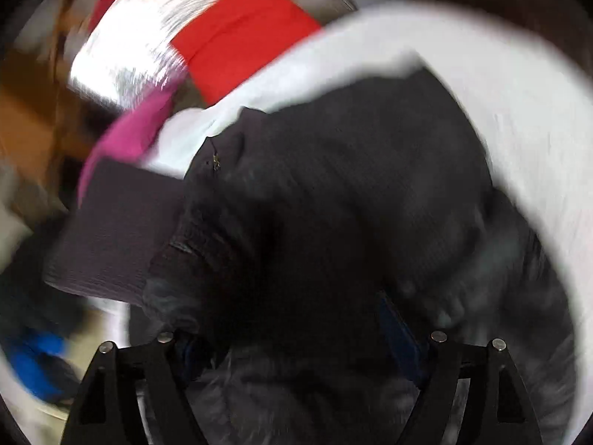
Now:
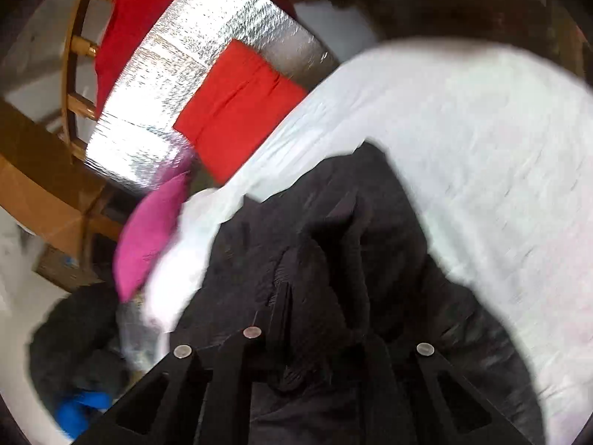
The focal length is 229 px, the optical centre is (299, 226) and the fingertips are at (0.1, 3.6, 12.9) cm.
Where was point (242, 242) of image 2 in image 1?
[235, 153]
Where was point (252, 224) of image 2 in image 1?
[249, 135]
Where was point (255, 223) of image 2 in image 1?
[254, 135]
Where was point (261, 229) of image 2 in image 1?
[262, 140]
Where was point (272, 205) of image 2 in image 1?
[280, 117]
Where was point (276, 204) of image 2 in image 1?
[286, 116]
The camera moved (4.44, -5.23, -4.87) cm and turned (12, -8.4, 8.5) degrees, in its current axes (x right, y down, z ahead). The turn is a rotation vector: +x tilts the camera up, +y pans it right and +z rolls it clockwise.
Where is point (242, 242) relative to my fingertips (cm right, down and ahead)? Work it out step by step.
Match in image 1: (235, 153)
Lens distortion: too large to triangulate
Estimated depth: about 35.7 cm
Right of the camera: about -9.2 cm
Down from the camera: about 2.7 cm
Offset = (right, down, depth) - fingertips = (-9.2, 2.7, 35.7) - (0.1, 3.6, 12.9) = (-9.3, -0.9, 22.8) cm
Is that point where the fingertips would close? no
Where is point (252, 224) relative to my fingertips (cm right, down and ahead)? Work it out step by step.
Match in image 1: (249, 135)
Lens distortion: too large to triangulate
Estimated depth: about 36.1 cm
Right of the camera: about -7.6 cm
Down from the camera: about -0.3 cm
Offset = (right, down, depth) - fingertips = (-7.6, -0.3, 36.1) - (0.1, 3.6, 12.9) = (-7.7, -3.9, 23.2) cm
Is that point where the fingertips would close? no
